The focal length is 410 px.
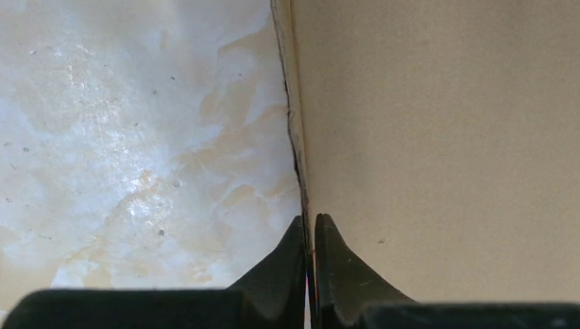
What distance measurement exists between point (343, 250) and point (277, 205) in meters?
0.065

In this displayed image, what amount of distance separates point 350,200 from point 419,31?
0.071 m

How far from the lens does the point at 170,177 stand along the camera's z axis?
0.528 feet

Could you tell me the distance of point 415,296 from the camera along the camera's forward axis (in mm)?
196

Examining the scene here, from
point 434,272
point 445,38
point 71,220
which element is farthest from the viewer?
point 434,272

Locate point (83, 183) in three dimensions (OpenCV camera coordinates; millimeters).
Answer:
(-78, 7, 159)

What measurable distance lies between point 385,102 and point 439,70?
23 millimetres

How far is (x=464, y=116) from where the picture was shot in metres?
0.156

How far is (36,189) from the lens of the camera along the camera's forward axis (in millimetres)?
158

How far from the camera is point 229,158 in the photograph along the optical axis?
0.523 ft

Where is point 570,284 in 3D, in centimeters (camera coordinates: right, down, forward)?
(14.6, 6.2, 20.1)

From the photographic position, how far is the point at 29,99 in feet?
0.472

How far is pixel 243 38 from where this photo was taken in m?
0.141

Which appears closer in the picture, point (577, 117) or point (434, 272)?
point (577, 117)

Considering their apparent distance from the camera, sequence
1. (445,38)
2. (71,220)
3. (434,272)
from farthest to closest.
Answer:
1. (434,272)
2. (71,220)
3. (445,38)

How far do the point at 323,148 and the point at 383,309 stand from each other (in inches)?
4.98

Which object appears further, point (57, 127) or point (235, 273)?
point (235, 273)

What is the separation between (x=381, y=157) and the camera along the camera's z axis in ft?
0.530

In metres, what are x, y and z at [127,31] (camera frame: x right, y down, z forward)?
(-0.053, -0.043, 0.137)

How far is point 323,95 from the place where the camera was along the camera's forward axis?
0.489 ft

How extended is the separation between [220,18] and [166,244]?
94 millimetres
